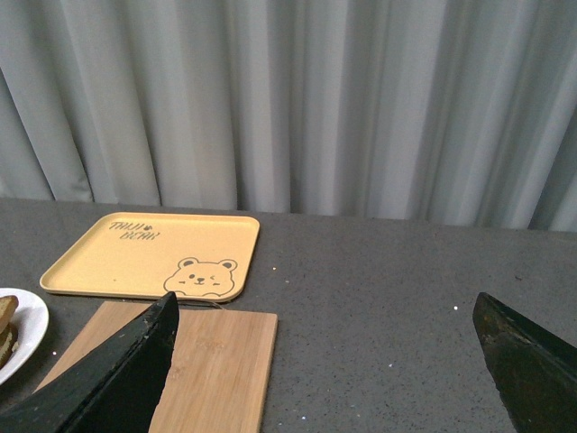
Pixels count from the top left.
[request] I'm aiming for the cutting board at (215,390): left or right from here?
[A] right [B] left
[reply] B
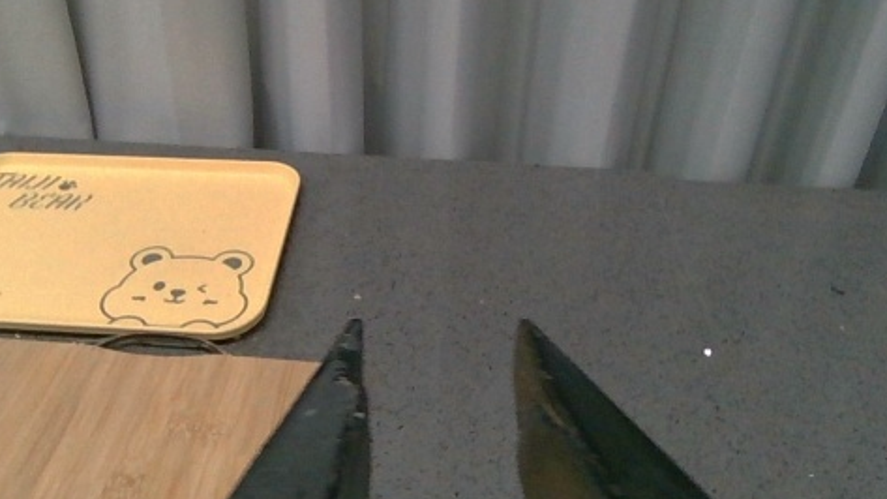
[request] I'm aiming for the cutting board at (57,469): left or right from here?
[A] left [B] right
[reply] A
